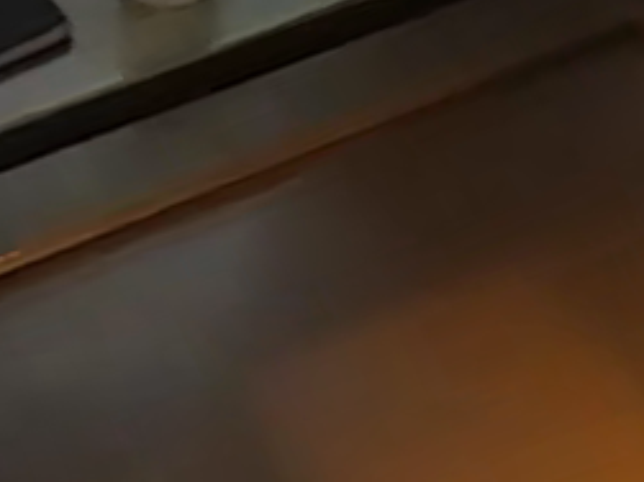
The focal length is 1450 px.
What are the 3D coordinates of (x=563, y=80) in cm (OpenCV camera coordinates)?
(16.5, -11.1, 101.7)

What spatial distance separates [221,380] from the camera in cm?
98.5

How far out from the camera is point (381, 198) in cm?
97.6

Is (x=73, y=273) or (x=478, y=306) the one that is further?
(x=478, y=306)

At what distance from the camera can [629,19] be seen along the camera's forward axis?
41.18 inches

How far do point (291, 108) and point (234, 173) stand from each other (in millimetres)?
71

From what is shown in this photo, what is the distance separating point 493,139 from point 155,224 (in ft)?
0.782

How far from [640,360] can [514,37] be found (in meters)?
0.246

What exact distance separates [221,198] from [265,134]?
5.5cm

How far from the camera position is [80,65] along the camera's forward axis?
959 mm

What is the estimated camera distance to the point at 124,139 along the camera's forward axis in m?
0.934

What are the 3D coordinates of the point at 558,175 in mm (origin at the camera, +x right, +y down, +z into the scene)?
(159, -44, 1002)

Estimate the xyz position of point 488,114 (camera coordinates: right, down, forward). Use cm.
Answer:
(11.1, -8.6, 98.9)

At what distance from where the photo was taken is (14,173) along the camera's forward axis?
2.954ft

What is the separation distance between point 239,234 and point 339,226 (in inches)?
2.78

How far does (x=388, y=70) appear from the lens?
1.004 metres

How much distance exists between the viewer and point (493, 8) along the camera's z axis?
3.423 feet

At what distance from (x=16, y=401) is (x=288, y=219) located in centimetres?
21.5

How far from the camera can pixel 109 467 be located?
977 millimetres
